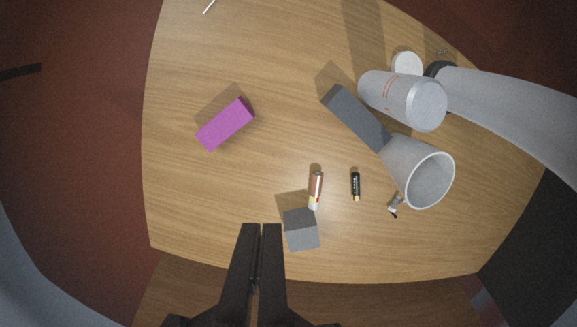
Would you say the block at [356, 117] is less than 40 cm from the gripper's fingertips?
yes
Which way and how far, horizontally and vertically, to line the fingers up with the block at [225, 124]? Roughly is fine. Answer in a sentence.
For a straight-on approach to the block at [225, 124], shift the end effector 7 cm to the left and 1 cm up.
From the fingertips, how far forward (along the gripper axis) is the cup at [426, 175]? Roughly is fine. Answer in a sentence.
Counting only the direction the gripper points, the cup at [426, 175] is ahead of the jaw tips by 17 cm.
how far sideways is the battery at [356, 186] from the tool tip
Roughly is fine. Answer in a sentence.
Measured sideways from the fingers, the position of the battery at [356, 186] is 13 cm to the right.
